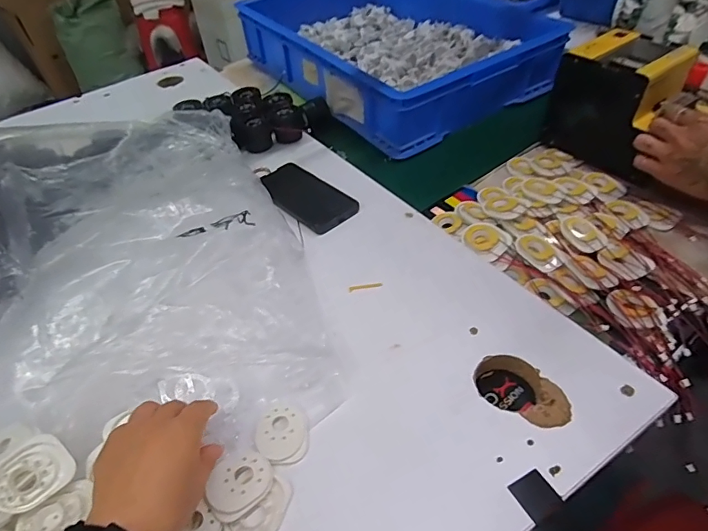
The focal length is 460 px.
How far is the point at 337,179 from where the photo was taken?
0.689 m

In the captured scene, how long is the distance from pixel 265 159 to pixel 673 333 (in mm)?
617

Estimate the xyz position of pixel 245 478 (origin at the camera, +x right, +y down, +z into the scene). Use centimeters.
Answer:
(-9.2, 17.9, 36.8)

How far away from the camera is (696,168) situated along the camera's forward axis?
0.573 meters

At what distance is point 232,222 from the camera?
50.4cm

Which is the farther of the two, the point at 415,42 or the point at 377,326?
the point at 415,42

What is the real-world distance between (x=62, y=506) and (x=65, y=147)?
0.630 m

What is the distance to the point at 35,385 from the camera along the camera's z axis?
407 millimetres

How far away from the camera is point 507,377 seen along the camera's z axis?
47.1 cm

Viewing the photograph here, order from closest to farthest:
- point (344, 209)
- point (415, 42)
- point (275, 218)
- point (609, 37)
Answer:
point (275, 218)
point (344, 209)
point (609, 37)
point (415, 42)

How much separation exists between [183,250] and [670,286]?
0.543 m

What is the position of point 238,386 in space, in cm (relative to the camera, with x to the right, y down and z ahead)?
(-11.5, 12.0, 43.7)

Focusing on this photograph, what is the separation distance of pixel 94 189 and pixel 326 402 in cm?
46.2

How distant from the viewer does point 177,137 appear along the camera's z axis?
2.203 ft

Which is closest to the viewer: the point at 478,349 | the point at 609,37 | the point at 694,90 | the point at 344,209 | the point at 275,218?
the point at 478,349

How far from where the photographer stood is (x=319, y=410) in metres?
0.422

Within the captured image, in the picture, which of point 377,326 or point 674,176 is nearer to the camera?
point 377,326

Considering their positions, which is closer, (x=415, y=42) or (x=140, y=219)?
(x=140, y=219)

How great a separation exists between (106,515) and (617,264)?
22.78 inches

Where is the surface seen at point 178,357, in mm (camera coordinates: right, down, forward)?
(-158, 83, 394)

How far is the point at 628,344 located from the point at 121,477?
0.482 m

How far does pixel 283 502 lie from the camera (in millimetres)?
366

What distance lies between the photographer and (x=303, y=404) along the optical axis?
0.423m
